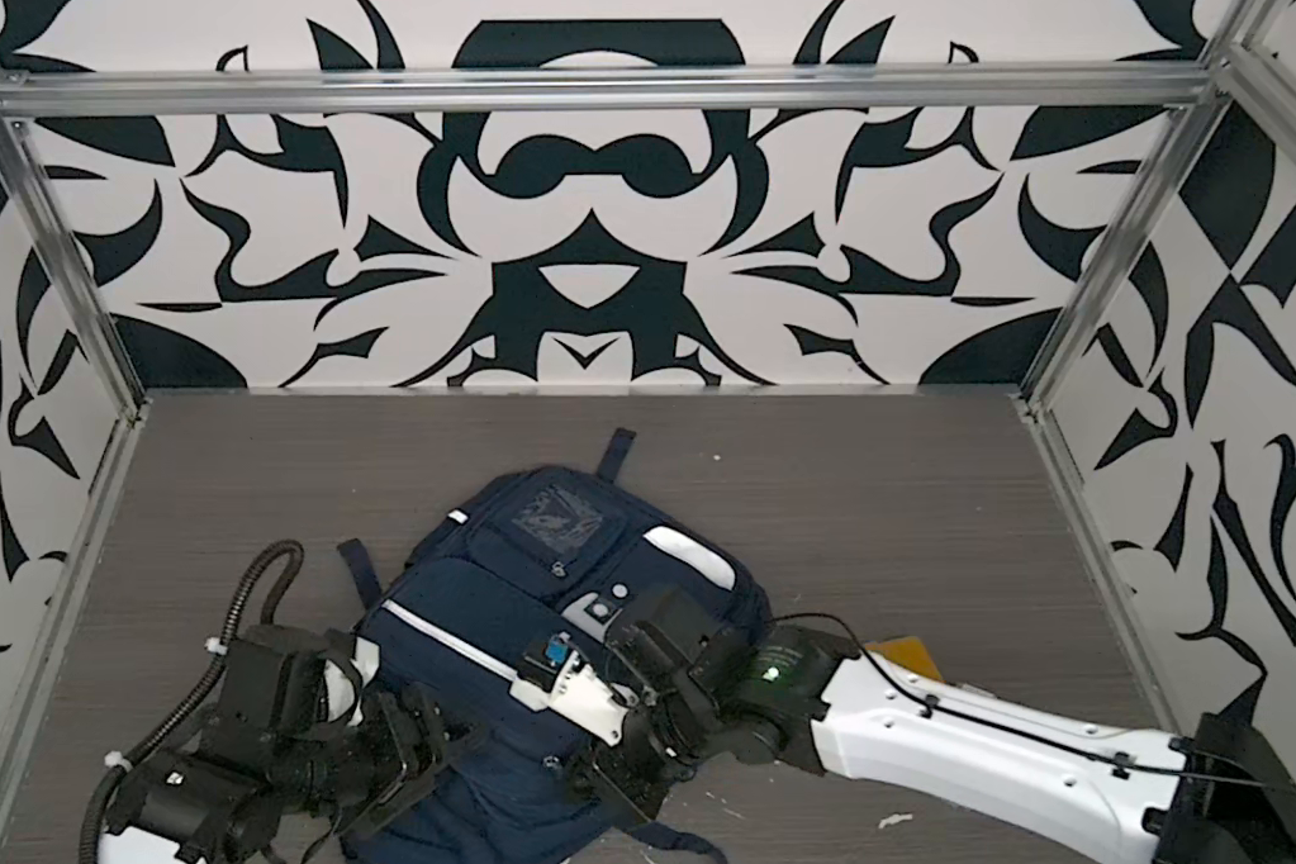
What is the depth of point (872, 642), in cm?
99.4
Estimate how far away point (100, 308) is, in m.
1.17
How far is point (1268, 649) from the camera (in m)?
0.89
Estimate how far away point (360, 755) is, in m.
0.70
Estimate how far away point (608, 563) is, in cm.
99.6
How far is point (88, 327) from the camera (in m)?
1.18
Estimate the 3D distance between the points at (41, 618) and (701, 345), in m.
0.86
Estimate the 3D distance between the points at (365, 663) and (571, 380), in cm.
61.0
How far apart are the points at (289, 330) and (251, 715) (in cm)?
70.1
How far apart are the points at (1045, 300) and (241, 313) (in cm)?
100.1
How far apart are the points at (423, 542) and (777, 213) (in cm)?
55.1
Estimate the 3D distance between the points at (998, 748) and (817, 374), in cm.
83.1
